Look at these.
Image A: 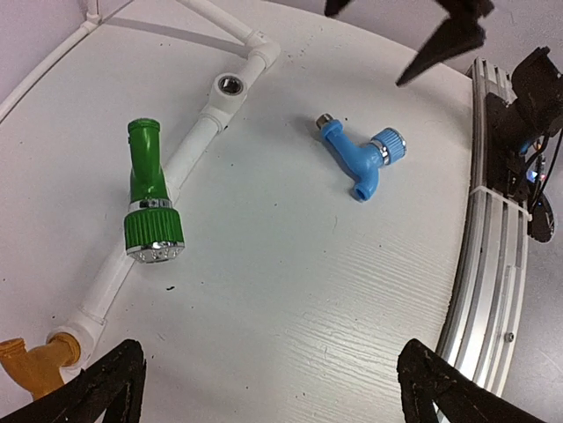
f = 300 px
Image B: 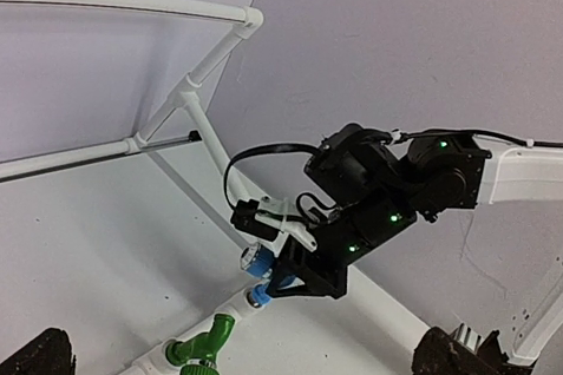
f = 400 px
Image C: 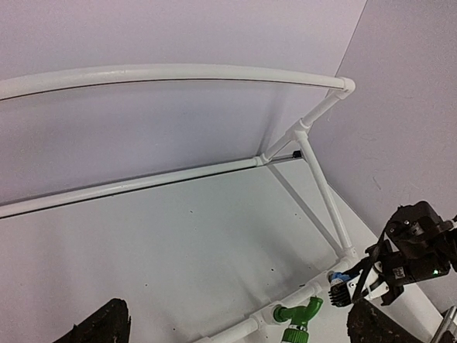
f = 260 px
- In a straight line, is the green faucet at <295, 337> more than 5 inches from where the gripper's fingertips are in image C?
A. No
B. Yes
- B.
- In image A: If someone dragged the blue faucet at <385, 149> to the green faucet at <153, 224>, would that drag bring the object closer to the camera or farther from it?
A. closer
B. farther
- A.
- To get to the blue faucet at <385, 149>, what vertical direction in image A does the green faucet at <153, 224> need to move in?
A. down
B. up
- B.
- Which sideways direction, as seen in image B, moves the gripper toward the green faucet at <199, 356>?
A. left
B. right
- A.
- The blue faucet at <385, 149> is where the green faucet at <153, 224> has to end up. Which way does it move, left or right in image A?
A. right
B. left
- A.
